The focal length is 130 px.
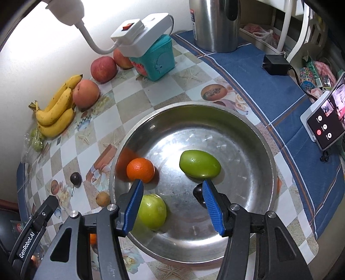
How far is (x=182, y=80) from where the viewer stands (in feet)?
0.806

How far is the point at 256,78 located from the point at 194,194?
0.888ft

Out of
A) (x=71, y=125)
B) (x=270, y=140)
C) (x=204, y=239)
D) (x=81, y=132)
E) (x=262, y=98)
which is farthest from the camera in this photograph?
(x=71, y=125)

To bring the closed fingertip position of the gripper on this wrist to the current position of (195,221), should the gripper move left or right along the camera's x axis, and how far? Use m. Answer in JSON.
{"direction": "right", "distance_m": 0.032}

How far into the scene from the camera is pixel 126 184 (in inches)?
7.48

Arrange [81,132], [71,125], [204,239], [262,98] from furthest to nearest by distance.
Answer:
[71,125] > [81,132] > [262,98] > [204,239]

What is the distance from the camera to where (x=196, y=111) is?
19.3cm

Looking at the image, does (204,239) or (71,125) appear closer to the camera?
(204,239)

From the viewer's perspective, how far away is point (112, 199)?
167mm

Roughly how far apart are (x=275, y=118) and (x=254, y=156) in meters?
0.099

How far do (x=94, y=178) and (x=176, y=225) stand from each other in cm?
17.2

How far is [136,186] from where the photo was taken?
4.07 inches

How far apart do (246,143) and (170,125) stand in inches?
4.78

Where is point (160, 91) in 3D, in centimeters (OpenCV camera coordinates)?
(-2.3, -11.3, 24.6)

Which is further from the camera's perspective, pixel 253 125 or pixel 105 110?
pixel 105 110

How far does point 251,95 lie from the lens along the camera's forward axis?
0.684 feet

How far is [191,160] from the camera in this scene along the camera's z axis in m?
0.163

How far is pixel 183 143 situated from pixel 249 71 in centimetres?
23.4

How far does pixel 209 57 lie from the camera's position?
256mm

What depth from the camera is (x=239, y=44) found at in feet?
0.862

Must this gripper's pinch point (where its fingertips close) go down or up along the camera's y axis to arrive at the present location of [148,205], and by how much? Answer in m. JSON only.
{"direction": "down", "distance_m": 0.037}

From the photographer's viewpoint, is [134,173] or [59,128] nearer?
[134,173]

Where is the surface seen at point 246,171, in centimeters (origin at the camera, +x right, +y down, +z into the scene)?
(11.1, 3.5, 17.3)

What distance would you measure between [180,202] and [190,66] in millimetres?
275

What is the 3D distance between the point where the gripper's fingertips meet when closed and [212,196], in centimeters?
5.1

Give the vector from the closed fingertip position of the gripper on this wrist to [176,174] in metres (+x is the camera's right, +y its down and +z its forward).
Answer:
(0.006, 0.002, 0.066)

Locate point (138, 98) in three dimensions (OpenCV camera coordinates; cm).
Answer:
(-6.7, -10.1, 25.1)
